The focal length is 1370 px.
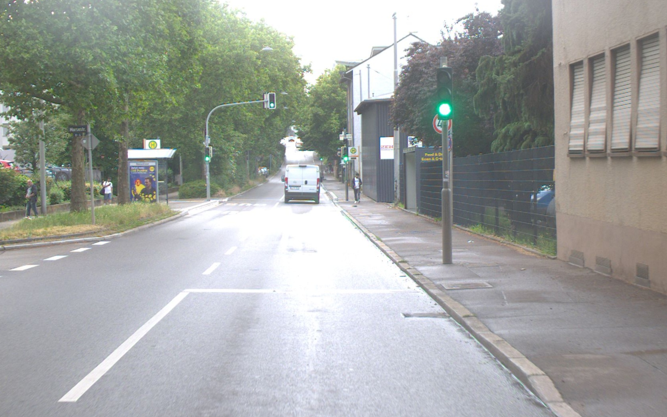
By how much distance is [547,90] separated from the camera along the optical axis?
25835mm

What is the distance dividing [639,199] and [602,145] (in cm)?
199

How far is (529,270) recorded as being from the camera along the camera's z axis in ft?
68.4

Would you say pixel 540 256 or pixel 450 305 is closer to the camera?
pixel 450 305

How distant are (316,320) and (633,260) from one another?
5.32 meters

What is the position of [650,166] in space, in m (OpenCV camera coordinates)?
(3.95, -0.52, 17.08)

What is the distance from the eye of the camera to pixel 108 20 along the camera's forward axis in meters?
37.6

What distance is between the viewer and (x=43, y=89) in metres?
39.1

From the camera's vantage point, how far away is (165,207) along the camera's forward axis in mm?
49870

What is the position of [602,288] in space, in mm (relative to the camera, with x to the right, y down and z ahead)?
(3383, 1002, 17251)

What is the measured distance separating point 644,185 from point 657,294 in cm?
175

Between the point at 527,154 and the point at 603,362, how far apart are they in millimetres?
16990

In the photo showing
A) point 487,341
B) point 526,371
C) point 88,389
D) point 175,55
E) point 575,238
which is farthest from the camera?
point 175,55

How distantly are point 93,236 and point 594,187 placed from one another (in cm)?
1653

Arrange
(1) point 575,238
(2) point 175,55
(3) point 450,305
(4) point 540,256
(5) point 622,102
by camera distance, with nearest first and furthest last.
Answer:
(3) point 450,305, (5) point 622,102, (1) point 575,238, (4) point 540,256, (2) point 175,55

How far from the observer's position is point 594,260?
2058 cm

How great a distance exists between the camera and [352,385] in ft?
33.9

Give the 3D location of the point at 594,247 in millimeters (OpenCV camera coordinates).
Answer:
(3950, 586, 20693)

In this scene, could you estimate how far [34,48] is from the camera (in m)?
35.5

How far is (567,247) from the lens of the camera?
2321 centimetres

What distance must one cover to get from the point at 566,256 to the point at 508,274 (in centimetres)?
289

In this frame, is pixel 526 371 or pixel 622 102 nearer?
pixel 526 371

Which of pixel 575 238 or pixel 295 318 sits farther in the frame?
pixel 575 238
